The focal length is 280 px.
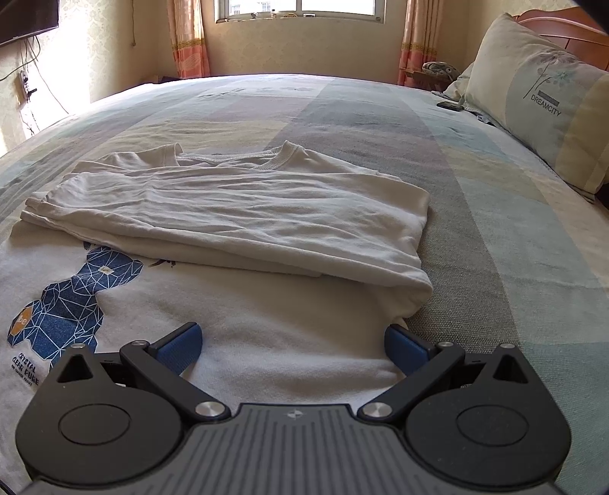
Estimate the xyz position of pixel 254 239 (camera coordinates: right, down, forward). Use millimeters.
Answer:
(-26, -15, 180)

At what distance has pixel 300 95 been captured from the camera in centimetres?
60.8

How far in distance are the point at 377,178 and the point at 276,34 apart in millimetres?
2307

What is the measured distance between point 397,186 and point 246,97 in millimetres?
522

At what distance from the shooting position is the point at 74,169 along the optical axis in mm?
308

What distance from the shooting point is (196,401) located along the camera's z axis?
0.059m

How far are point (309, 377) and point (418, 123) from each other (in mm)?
516

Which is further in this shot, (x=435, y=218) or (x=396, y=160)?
(x=396, y=160)

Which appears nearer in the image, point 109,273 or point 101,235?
point 109,273

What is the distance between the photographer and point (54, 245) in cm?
19.8

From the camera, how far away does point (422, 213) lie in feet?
0.738

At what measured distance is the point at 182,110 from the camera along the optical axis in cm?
51.8

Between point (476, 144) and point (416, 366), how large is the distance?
49.9cm

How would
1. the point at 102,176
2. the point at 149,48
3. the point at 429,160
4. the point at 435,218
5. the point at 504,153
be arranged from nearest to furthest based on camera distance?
1. the point at 435,218
2. the point at 102,176
3. the point at 429,160
4. the point at 504,153
5. the point at 149,48

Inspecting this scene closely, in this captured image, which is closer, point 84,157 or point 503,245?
point 503,245

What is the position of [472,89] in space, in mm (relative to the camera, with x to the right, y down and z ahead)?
(589, -571, 670)

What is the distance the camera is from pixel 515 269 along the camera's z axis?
182 mm

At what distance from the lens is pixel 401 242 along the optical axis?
0.181 m

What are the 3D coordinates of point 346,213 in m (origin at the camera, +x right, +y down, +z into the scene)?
(0.037, -0.035, 0.199)

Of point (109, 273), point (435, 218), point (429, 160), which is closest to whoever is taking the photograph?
point (109, 273)

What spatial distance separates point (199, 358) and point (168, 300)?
4.6 cm

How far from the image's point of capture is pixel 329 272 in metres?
0.157

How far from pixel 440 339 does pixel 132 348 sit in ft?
0.491
